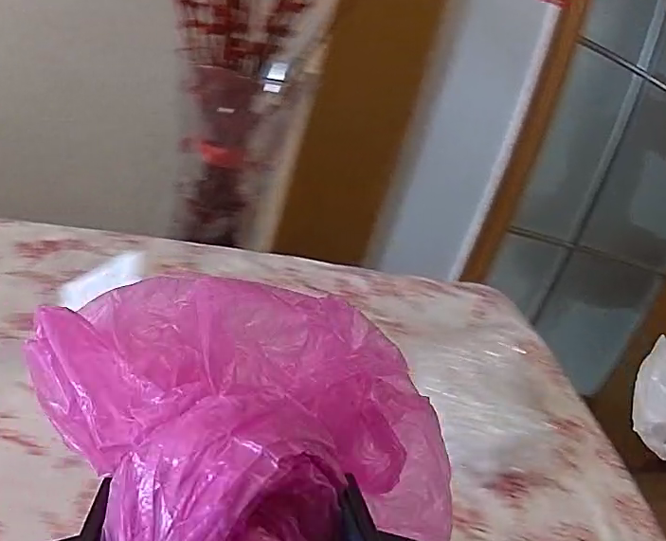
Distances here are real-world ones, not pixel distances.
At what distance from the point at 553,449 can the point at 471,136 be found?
669 millimetres

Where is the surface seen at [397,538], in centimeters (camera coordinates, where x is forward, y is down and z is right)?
(9.3, 4.5, 1.2)

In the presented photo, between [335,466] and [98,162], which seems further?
[98,162]

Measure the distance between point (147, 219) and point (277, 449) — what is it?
0.847 meters

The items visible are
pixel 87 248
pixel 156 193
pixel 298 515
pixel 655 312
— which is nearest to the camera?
pixel 298 515

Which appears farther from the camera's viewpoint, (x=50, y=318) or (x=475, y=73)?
(x=475, y=73)

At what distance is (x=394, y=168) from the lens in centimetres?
95.3

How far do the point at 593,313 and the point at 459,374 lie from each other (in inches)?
59.32

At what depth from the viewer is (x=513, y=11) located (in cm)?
85.1

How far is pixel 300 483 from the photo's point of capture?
101 millimetres

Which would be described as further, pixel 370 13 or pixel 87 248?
pixel 370 13

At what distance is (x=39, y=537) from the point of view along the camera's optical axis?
0.208 m

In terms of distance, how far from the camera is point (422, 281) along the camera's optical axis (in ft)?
1.747

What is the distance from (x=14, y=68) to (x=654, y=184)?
1.562 meters

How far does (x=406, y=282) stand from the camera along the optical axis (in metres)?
0.525

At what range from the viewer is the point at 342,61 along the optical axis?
0.823 m

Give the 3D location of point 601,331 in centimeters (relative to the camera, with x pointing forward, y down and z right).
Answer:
(172.8, 16.6, 86.5)

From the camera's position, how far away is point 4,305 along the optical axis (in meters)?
0.335

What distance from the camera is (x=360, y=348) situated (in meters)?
0.148

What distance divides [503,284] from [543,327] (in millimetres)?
240

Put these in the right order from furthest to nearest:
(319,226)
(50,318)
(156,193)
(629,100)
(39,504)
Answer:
(629,100) → (319,226) → (156,193) → (39,504) → (50,318)

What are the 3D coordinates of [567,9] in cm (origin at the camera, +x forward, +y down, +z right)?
(85.2, -43.7, 40.3)

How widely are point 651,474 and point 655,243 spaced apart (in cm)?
77.1
